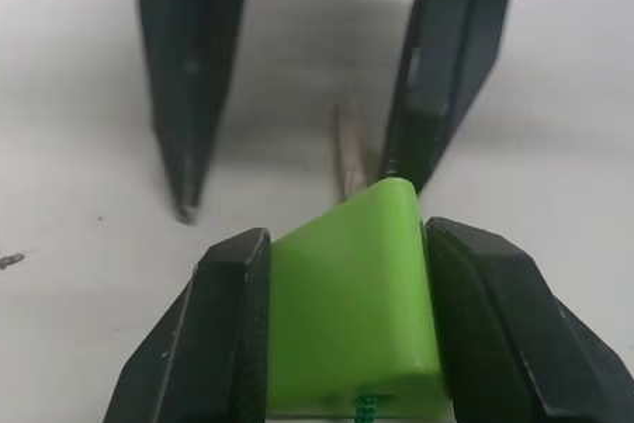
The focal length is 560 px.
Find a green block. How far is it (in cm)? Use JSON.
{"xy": [350, 316], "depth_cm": 8.3}
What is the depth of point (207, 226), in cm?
11.1
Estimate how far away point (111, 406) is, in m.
0.061
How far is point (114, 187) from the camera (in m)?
0.114
